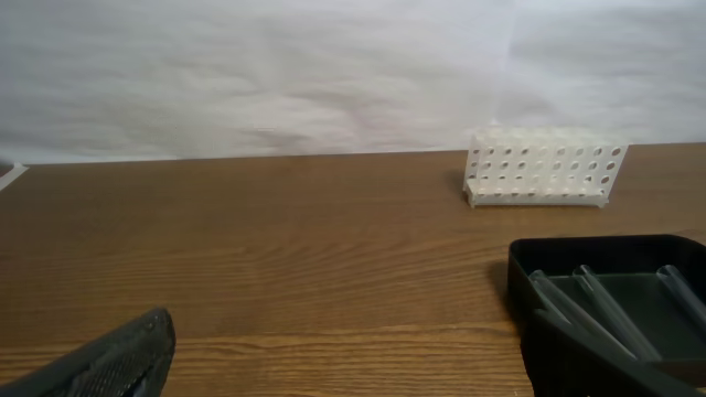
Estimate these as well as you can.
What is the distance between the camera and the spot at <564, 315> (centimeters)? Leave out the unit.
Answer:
31.3
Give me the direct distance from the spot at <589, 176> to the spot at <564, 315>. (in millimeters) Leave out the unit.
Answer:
237
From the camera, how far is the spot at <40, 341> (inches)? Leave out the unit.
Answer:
12.2
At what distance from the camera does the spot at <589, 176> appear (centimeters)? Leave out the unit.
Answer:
46.3
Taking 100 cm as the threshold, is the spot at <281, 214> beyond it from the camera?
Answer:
no
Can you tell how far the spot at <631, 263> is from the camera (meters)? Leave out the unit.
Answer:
0.354
